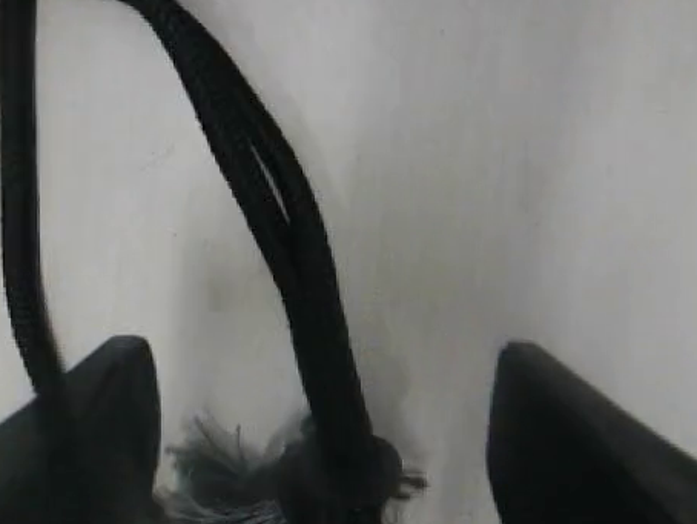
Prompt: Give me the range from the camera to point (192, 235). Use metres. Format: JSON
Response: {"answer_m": 0.179}

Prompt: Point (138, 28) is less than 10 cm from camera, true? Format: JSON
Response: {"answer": false}

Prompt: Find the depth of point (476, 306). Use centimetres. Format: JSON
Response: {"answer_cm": 17.9}

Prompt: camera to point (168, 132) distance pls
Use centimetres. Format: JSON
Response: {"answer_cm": 17.6}

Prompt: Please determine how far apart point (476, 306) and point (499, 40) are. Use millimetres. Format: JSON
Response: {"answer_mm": 61}

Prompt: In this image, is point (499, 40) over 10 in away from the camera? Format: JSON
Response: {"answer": false}

